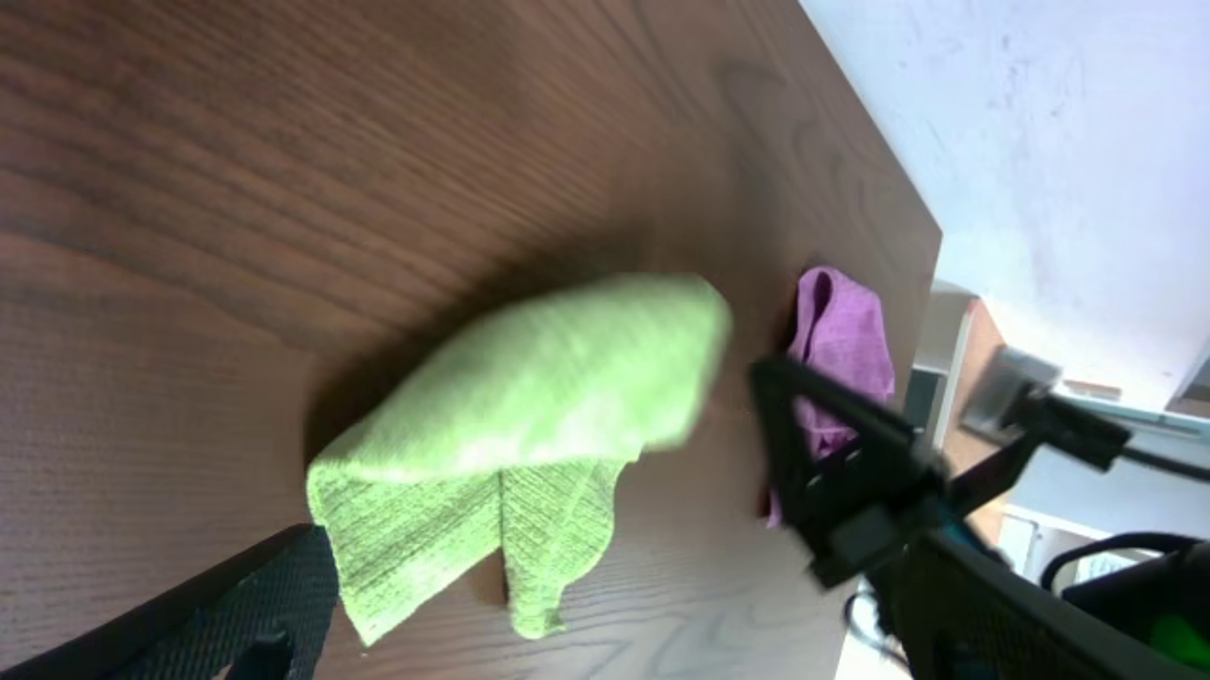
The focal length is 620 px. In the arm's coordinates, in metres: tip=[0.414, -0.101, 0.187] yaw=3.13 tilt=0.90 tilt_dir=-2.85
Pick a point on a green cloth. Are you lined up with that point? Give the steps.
Green cloth: at (587, 359)
Where the gripper would land if lowered vertically: (185, 355)
Error right in the image ≈ 0.144 m
Error up in the image ≈ -0.018 m
Image right, in the arm's axes = (cos(yaw), sin(yaw)) = (cos(3.13), sin(3.13)) = (-1.000, 0.012)
Image up, in the arm's axes = (-sin(yaw), cos(yaw)) = (-0.012, -1.000)
Move = error right · image right + error up · image up = 0.144 · (-1.000, 0.012) + (-0.018) · (-0.012, -1.000) = (-0.144, 0.020) m
New position = tip + move = (0.414, -0.101) + (-0.144, 0.020) = (0.270, -0.081) m
Distance to move = √((-0.144)² + 0.020²) = 0.145 m
Lined up (within 0.02 m)? 0.145 ≥ 0.02, so no
